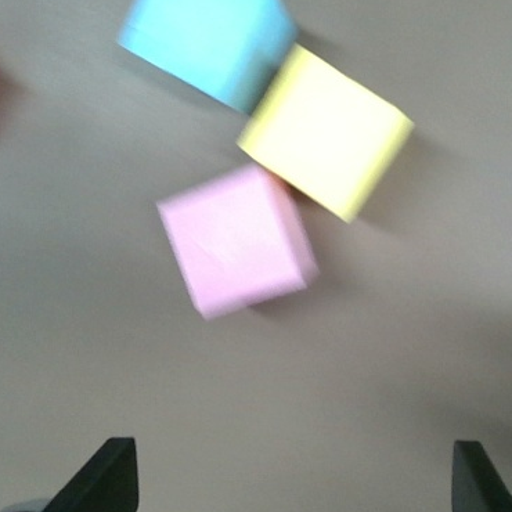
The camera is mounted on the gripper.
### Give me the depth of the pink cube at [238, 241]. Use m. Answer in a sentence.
The range from the camera to the pink cube at [238, 241] is 0.287 meters.

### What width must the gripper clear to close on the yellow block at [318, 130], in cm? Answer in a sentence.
From the image, the width of the yellow block at [318, 130] is estimated at 7.2 centimeters.

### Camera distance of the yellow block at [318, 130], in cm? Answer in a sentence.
The distance between the lens and the yellow block at [318, 130] is 27.1 centimeters.

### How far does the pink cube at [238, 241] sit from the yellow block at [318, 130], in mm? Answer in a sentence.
The real-world distance between the yellow block at [318, 130] and the pink cube at [238, 241] is approximately 72 millimeters.

